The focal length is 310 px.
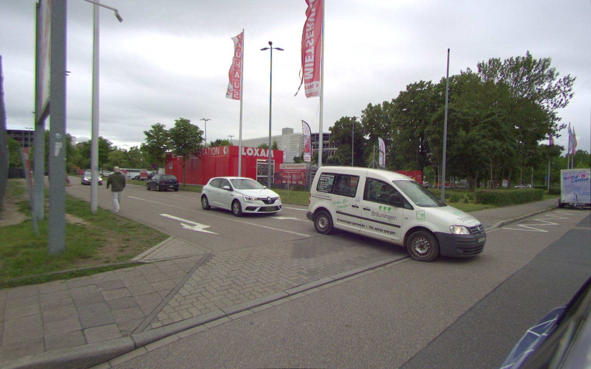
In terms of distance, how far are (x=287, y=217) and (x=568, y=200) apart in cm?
2006

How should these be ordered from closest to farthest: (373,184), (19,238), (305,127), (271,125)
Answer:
1. (19,238)
2. (373,184)
3. (305,127)
4. (271,125)

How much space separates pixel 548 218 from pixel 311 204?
488 inches

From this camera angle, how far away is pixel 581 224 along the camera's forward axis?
38.8 feet

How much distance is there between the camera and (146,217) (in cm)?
1120

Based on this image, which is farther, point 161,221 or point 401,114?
point 401,114

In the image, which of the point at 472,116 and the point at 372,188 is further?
the point at 472,116

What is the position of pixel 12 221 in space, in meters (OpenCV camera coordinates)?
(-7.32, 1.02, 8.01)

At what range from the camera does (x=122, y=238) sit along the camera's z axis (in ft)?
22.4

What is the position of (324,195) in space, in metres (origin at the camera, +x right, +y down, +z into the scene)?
(0.89, 0.37, 8.17)

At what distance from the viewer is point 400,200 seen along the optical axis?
6684 millimetres

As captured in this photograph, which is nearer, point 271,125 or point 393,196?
point 393,196

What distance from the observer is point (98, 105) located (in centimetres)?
969

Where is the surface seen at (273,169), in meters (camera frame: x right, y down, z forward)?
(-1.70, -1.01, 29.02)

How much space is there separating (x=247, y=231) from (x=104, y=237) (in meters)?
3.36

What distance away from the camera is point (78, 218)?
30.4 ft

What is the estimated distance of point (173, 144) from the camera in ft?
97.0

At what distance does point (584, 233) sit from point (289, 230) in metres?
9.14

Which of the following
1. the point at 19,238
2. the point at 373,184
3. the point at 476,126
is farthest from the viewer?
the point at 476,126

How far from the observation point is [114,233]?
740cm

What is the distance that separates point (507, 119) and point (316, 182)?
4077 cm

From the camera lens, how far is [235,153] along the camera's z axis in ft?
85.9

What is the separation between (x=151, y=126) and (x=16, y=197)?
62.0 feet
